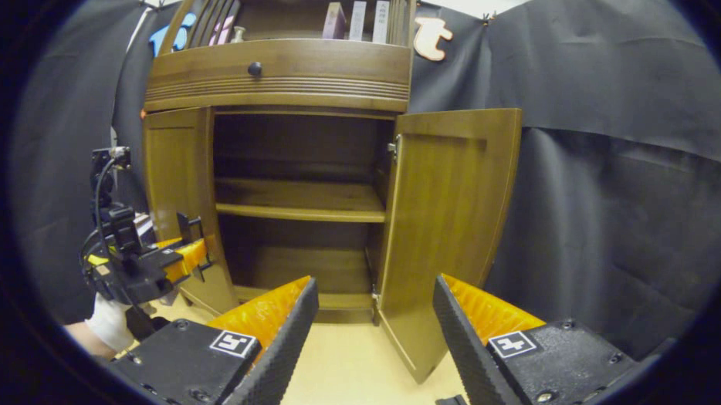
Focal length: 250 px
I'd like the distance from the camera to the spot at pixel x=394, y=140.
44.1 cm.

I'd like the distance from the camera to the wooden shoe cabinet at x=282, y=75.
37.3 cm.

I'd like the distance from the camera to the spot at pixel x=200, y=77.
35.0 cm.

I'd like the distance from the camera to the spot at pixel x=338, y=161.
82.9 cm.

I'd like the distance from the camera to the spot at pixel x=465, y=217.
24.4 cm.

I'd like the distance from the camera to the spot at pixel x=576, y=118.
51.4 cm.

